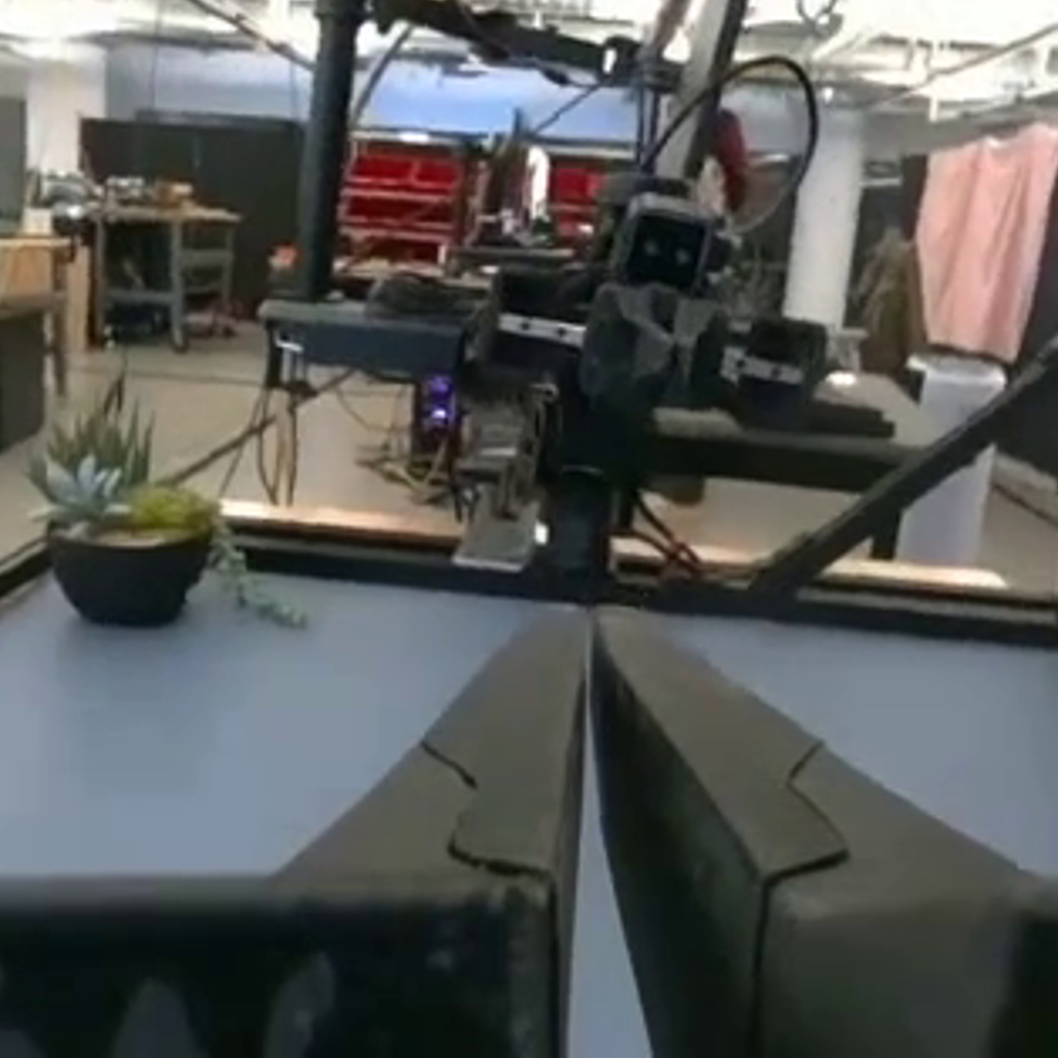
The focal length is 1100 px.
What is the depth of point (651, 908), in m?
0.080
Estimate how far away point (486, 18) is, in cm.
124.5
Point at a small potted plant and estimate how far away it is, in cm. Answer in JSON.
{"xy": [136, 534], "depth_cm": 64.5}
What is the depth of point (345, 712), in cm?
57.3
